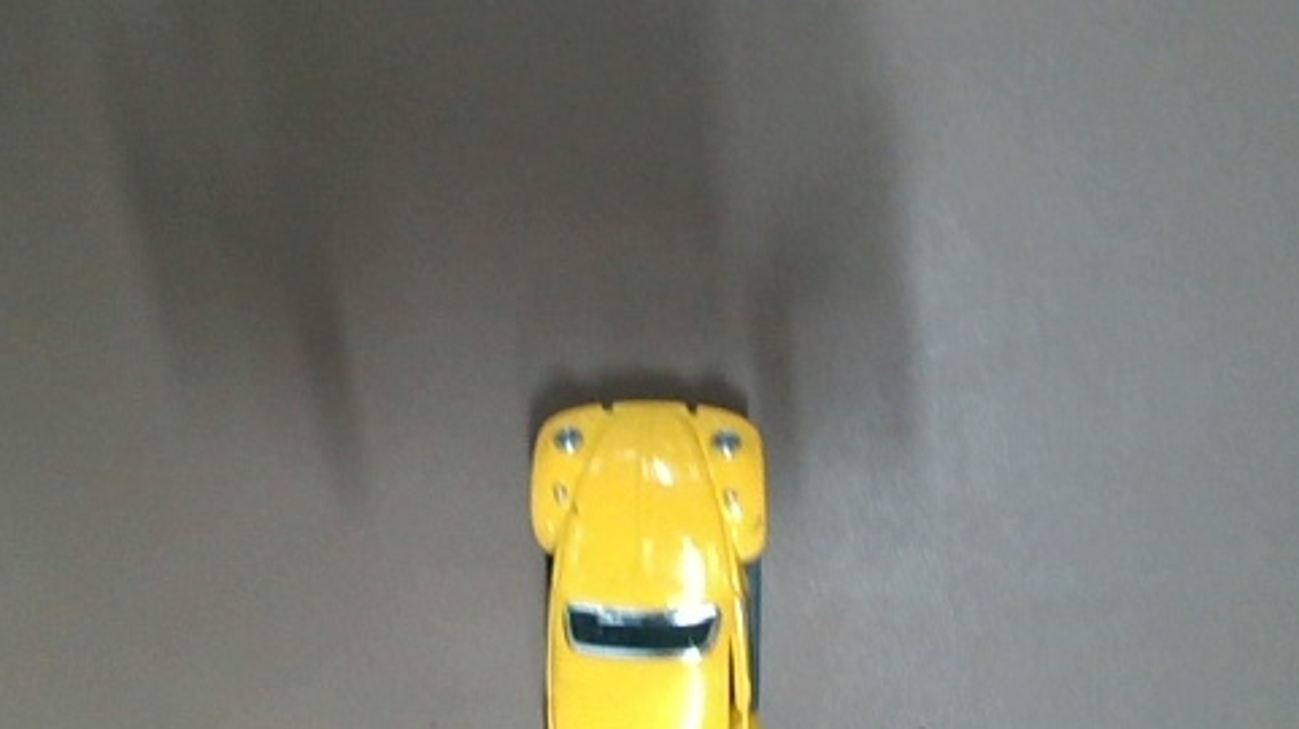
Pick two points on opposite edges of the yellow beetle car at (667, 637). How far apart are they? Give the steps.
Actual span ≈ 3.9 cm
Edges: (549, 637), (757, 637)
Span in pixels = 757 - 549 = 208 px
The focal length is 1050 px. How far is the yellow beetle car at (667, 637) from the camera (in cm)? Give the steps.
Depth = focal length · actual span / span in pixels = 1050 · 3.9 / 208 = 19.7 cm
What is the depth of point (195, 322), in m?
0.22
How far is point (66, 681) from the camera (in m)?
0.25
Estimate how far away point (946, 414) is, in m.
0.21
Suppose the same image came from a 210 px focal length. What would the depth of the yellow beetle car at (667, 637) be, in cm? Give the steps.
Depth = focal length · actual span / span in pixels = 210 · 3.9 / 208 = 3.9 cm
